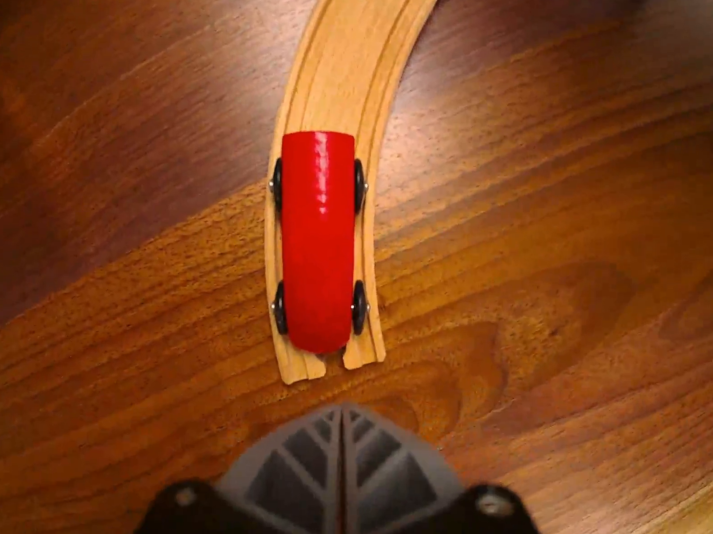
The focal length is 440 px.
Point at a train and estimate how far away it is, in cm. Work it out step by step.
Pixel: (319, 244)
Edges: (319, 131), (319, 354)
Size in the image = 354 - 131 = 223 px
Physical size: about 7.5 cm
Depth = focal length * physical size / size in the image = 440 * 7.5 / 223 = 14.8 cm
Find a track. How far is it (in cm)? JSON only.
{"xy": [346, 56], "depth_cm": 15.7}
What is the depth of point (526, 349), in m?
0.18
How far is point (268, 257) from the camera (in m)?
0.16
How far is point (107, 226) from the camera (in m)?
0.17
